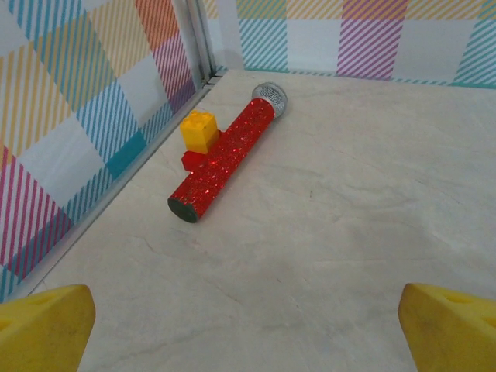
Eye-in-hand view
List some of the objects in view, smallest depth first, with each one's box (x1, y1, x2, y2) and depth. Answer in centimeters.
- red glitter microphone: [167, 82, 288, 223]; 30.7 cm
- yellow toy block: [180, 110, 219, 154]; 34.6 cm
- red toy block: [181, 151, 205, 172]; 37.0 cm

